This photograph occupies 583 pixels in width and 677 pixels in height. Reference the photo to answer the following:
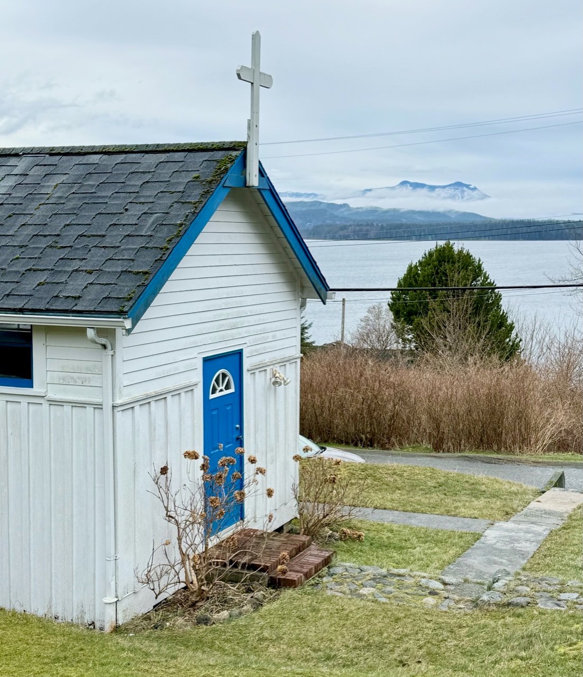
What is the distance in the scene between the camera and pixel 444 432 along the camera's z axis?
19078 mm

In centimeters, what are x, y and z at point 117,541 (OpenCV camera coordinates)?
(-146, 171, 695)

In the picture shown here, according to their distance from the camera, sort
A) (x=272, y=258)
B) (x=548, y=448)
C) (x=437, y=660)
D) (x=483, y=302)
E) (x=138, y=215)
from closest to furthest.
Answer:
(x=437, y=660), (x=138, y=215), (x=272, y=258), (x=548, y=448), (x=483, y=302)

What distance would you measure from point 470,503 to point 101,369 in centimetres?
731

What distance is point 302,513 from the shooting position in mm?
10102

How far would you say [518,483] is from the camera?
45.9 feet

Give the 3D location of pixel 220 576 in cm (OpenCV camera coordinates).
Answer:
(-69, 233, 809)

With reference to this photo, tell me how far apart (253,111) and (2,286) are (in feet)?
10.2

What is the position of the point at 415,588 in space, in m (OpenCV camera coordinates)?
(1.25, 2.51, 8.31)

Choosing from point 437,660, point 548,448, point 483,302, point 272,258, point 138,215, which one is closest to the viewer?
point 437,660

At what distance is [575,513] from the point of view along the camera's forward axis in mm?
11523

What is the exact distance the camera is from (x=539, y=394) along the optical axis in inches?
741

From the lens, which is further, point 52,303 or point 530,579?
point 530,579

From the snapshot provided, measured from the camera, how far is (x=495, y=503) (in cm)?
1238

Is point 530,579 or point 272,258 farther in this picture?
point 272,258

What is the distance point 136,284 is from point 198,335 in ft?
5.48

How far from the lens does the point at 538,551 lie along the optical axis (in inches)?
377

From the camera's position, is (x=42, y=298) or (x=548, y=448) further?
(x=548, y=448)

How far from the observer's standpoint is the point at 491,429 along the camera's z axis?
18672mm

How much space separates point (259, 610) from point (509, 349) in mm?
25982

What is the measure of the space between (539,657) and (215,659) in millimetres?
2430

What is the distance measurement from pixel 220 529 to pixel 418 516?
3767 millimetres

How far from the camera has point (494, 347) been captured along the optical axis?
3092cm
